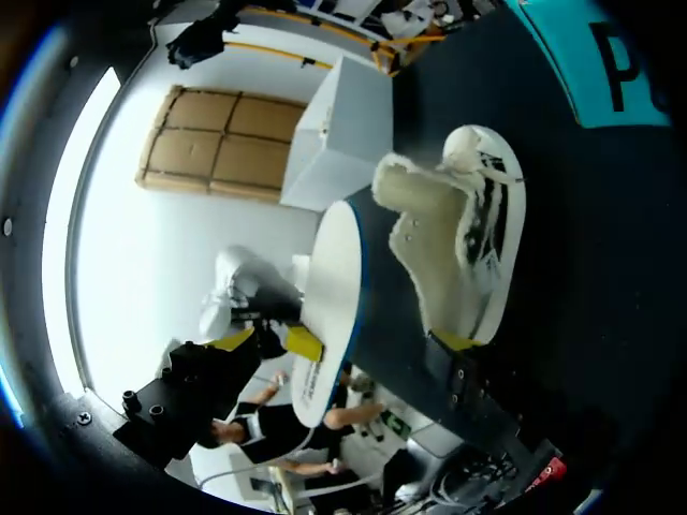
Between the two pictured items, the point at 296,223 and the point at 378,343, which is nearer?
the point at 378,343

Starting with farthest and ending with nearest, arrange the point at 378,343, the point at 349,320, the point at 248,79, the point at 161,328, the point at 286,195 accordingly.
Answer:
the point at 248,79
the point at 161,328
the point at 286,195
the point at 378,343
the point at 349,320

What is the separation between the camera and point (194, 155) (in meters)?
1.14

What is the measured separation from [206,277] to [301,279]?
64.6cm

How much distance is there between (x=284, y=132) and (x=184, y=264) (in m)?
1.11

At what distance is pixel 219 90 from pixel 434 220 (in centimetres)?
179.7

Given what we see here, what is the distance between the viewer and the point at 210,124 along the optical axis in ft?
3.82

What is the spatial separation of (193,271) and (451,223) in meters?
1.51

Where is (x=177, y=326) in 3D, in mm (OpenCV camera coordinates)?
(-1119, 489, 1178)

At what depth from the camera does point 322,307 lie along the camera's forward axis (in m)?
0.20

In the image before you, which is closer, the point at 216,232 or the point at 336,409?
the point at 336,409

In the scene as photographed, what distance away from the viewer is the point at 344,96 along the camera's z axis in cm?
36.9

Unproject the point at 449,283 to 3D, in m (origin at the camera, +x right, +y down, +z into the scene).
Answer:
(0.109, 0.031, 0.217)

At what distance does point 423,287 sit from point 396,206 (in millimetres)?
85

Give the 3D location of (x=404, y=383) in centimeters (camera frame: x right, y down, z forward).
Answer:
(9.3, 20.0, 30.3)

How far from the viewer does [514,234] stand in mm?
173

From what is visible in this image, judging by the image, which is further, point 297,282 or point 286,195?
point 297,282

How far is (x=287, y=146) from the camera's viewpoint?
4.534 feet

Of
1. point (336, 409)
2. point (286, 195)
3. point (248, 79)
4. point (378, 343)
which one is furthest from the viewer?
point (248, 79)

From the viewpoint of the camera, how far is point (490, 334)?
186 millimetres

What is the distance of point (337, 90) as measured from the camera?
36.3 cm

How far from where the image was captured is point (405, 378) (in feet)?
0.99

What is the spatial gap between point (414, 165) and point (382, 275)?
10.68 inches
